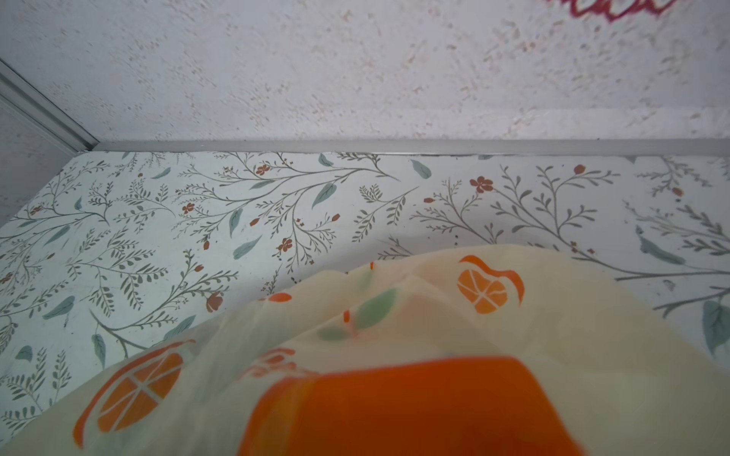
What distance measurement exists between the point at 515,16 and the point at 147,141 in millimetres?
524

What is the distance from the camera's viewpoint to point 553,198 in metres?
0.21

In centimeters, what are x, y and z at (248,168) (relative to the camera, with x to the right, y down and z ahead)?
(-13.8, -6.3, 31.1)

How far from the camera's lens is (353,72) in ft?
0.88

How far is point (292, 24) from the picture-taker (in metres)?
0.24

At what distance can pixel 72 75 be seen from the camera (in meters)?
0.35

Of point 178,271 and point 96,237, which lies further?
point 96,237

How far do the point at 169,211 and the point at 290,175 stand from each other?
14.9 centimetres

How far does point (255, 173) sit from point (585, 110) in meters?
0.35

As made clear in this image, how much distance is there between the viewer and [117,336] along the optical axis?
22.5cm

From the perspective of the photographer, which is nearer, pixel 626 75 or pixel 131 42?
pixel 626 75

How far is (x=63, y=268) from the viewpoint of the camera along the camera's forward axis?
0.926 ft

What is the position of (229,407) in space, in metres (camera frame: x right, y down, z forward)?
(-0.062, 0.081, 0.120)

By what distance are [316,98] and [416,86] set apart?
116 mm

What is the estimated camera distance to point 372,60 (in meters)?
0.26

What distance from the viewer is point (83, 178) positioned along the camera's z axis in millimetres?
372

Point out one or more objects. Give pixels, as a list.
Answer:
- printed bag [493,315]

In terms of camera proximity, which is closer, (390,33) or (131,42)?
(390,33)
